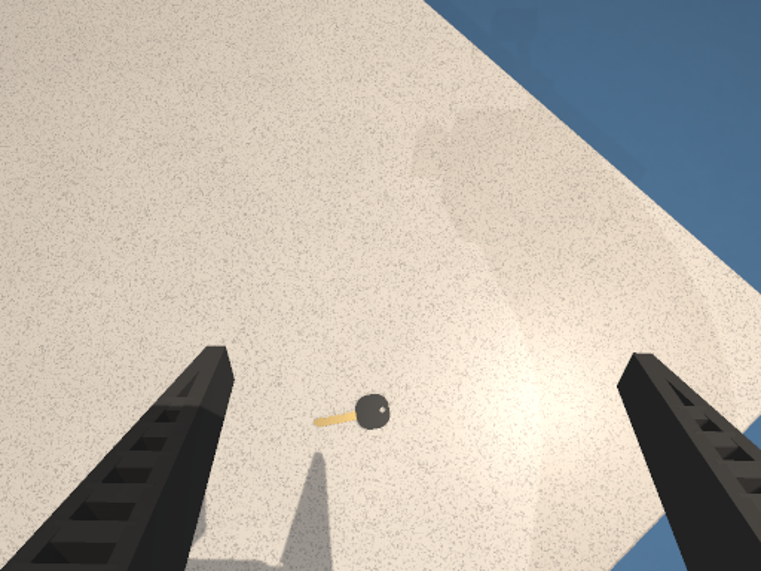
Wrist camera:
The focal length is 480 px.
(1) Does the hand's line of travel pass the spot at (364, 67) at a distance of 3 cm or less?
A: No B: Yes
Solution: A
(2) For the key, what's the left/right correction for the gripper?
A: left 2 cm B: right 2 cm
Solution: A
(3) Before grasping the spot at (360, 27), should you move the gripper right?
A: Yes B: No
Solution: B
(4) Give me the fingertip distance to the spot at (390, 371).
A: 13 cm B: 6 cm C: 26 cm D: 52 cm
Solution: C
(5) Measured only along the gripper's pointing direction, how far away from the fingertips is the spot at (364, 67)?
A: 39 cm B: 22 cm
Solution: A
